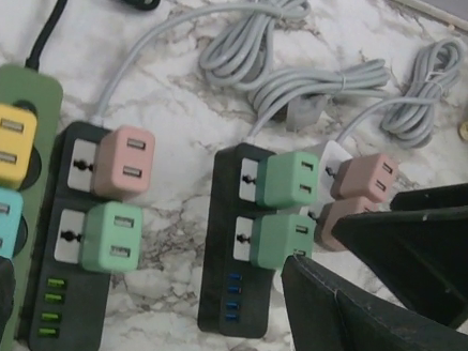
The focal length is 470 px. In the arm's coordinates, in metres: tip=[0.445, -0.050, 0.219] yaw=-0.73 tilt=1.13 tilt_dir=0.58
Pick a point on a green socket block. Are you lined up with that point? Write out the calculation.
Green socket block: pixel (286, 176)
Going straight down, the gripper lands at: (31, 282)
Error right in the image ≈ 0.176 m
Error up in the image ≈ 0.081 m
Image right, in the arm's axes = (cos(yaw), sin(yaw)) = (cos(-0.73), sin(-0.73)) = (0.745, -0.667)
Image up, in the arm's axes = (-sin(yaw), cos(yaw)) = (0.667, 0.745)
Move = error right · image right + error up · image up = 0.176 · (0.745, -0.667) + 0.081 · (0.667, 0.745) = (0.185, -0.057) m
Goal = tip + move = (0.445, -0.050) + (0.185, -0.057) = (0.630, -0.107) m
Distance to move = √(0.185² + (-0.057)²) = 0.194 m
Lined up (within 0.02 m)? 0.194 ≥ 0.02, so no
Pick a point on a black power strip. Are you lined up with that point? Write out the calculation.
Black power strip: pixel (236, 289)
Going straight down, the gripper lands at: (31, 282)
Error right in the image ≈ 0.159 m
Error up in the image ≈ -0.004 m
Image right, in the arm's axes = (cos(yaw), sin(yaw)) = (cos(-0.73), sin(-0.73)) = (0.745, -0.667)
Image up, in the arm's axes = (-sin(yaw), cos(yaw)) = (0.667, 0.745)
Move = error right · image right + error up · image up = 0.159 · (0.745, -0.667) + (-0.004) · (0.667, 0.745) = (0.116, -0.109) m
Goal = tip + move = (0.445, -0.050) + (0.116, -0.109) = (0.561, -0.159) m
Distance to move = √(0.116² + (-0.109)²) = 0.159 m
Lined up (within 0.02 m)? 0.159 ≥ 0.02, so no
